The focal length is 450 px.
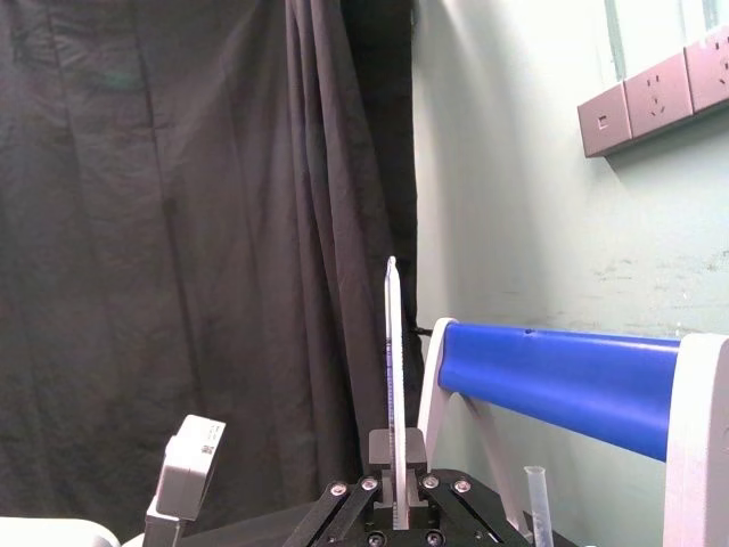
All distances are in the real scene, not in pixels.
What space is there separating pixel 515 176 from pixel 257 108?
668mm

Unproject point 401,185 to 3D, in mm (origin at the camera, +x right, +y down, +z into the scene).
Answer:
(86, -251, 1181)

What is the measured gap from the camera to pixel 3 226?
1054 millimetres

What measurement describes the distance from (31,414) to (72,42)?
35.50 inches

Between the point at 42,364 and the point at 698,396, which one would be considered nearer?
the point at 698,396

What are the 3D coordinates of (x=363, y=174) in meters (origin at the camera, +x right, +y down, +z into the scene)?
(-0.010, -0.216, 0.916)

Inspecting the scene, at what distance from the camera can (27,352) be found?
3.471ft

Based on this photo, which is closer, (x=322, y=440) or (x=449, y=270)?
(x=322, y=440)

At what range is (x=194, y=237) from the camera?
111.6 centimetres

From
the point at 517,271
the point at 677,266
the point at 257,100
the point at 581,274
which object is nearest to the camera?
the point at 677,266

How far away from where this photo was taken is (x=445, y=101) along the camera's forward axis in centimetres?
112.9

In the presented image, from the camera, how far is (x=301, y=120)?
1.04m

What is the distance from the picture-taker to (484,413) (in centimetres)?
50.5

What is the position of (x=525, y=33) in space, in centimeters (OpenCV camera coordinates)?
(29.9, -47.1, 84.8)

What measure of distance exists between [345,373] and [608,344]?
74.4 cm

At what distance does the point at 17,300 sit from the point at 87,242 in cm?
20.8

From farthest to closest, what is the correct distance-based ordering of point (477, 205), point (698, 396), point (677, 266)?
point (477, 205) > point (677, 266) > point (698, 396)

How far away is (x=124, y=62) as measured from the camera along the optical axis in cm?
109.9

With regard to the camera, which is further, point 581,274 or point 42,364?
point 42,364

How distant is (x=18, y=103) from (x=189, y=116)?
39.3 cm

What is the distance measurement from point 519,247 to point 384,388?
0.41 meters

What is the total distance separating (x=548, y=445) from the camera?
0.91m

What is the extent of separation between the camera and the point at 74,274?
1.07 metres
